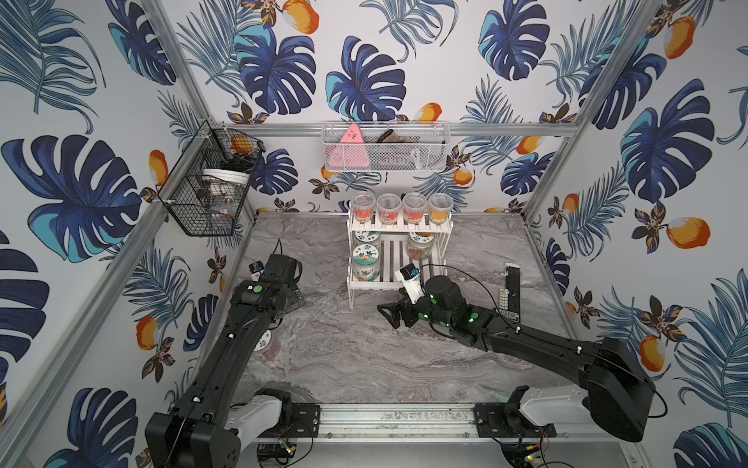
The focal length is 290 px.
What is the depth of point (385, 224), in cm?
82.3
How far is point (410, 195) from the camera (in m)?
0.813
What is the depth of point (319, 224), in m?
1.214
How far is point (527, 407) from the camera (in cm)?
63.0
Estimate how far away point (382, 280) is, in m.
0.884
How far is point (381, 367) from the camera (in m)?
0.853
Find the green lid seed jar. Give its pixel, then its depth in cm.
(361, 237), 88.0 cm
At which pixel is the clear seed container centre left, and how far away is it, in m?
(388, 205), 0.792 m
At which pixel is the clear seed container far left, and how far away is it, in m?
(362, 203), 0.796 m
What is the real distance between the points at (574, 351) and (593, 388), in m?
0.061
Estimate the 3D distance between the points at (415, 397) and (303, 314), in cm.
42.5
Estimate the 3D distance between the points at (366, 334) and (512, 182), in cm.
81.8
